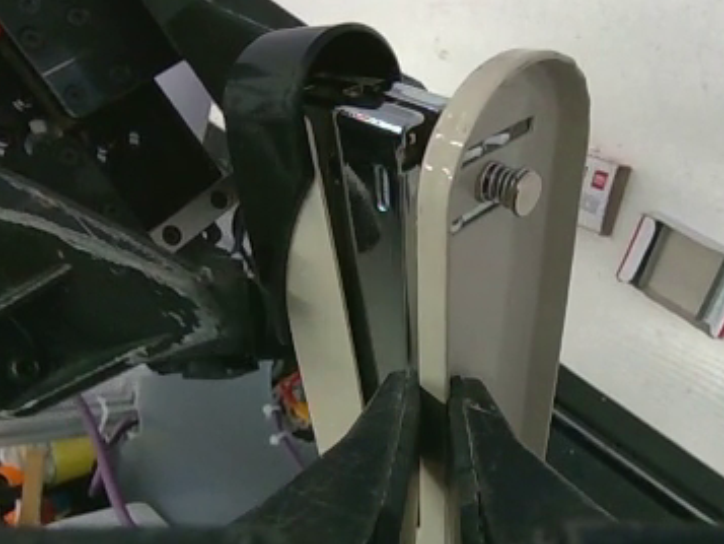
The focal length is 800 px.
**Question:** What's the range from the camera to pixel (505,228) (millimeters)? Spell it out.
**Answer:** One hundred forty-two millimetres.

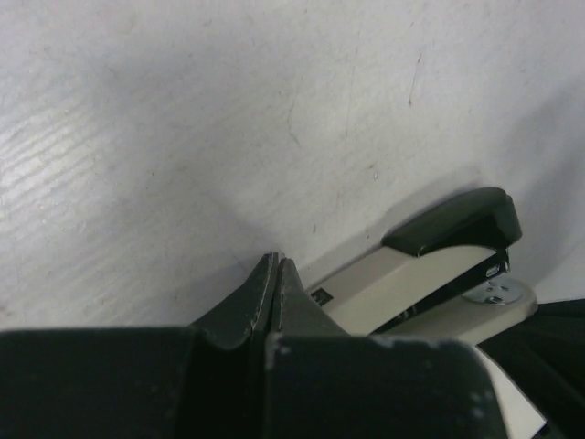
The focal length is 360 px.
**Question:** What's the range from the camera to pixel (504,167) (millimeters)? Spell it out.
**Answer:** One hundred ninety-one millimetres.

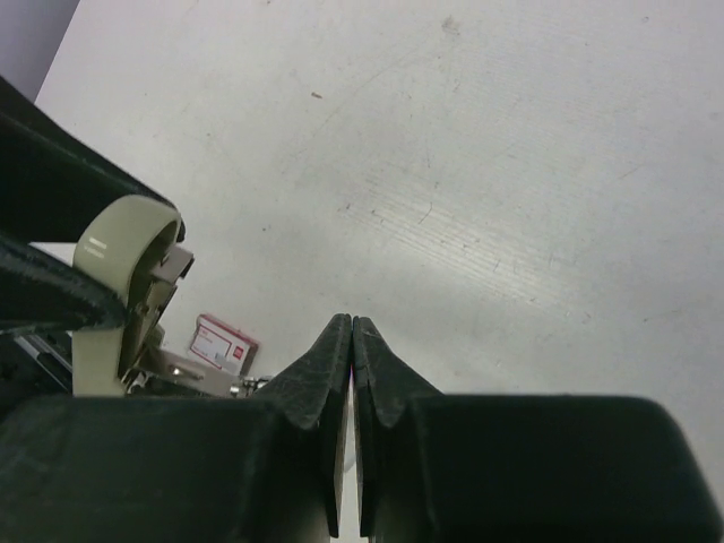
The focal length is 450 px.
**Question:** What's the range from the camera to pixel (58,190) (millimeters)? Spell it out.
**Answer:** One hundred thirty-four millimetres.

